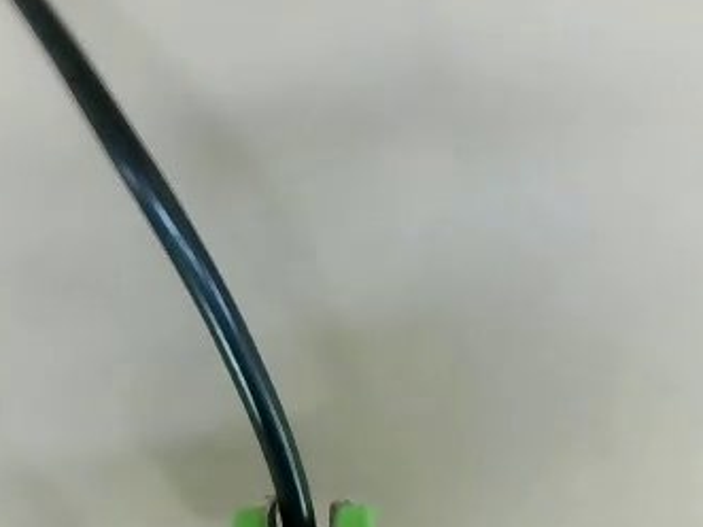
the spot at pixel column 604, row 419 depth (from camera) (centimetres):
21.1
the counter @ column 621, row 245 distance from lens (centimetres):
20.3
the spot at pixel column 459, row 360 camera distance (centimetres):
20.5
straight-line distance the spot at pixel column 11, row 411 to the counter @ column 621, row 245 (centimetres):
17.5
